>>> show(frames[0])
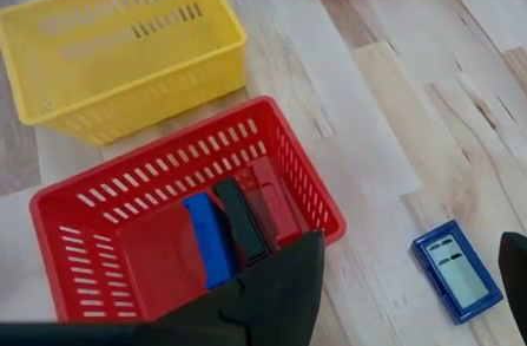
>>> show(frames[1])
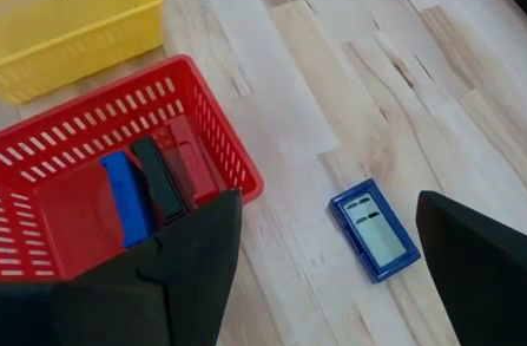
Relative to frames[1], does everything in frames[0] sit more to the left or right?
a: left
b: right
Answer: b: right
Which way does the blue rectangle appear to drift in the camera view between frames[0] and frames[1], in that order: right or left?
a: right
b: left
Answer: b: left
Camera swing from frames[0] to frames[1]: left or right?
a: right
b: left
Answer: a: right
